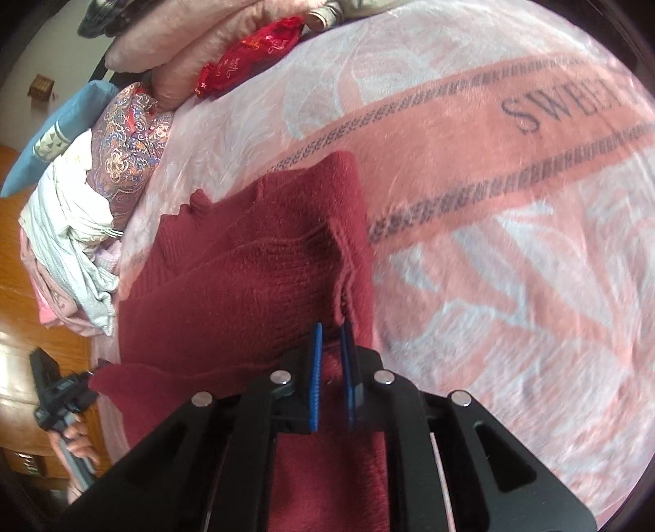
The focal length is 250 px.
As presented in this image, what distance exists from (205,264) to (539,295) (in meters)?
0.27

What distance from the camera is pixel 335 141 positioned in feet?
0.69

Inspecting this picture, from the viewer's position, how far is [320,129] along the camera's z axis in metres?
0.22

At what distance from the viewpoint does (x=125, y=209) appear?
0.42 metres

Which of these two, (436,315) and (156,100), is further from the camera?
(156,100)

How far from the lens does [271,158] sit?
0.25 m

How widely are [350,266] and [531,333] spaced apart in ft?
0.40

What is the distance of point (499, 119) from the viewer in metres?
0.14

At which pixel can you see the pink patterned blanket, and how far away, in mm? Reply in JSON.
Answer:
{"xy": [511, 254], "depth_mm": 125}

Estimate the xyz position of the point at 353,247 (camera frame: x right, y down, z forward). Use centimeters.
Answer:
(1.5, -1.3, 15.2)

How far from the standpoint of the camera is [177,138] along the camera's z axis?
0.46 meters

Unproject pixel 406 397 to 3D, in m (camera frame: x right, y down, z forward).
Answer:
(0.023, 0.038, 0.065)

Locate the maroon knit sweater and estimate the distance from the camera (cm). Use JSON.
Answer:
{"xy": [254, 286], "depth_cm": 18.2}

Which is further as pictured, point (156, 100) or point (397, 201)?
point (156, 100)

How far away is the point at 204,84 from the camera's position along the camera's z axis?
416 mm

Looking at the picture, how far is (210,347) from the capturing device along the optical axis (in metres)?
0.20

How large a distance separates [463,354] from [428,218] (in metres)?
0.09

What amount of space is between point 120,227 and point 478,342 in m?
0.71

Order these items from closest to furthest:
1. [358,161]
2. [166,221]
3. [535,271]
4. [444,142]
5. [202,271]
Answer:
1. [535,271]
2. [444,142]
3. [358,161]
4. [202,271]
5. [166,221]
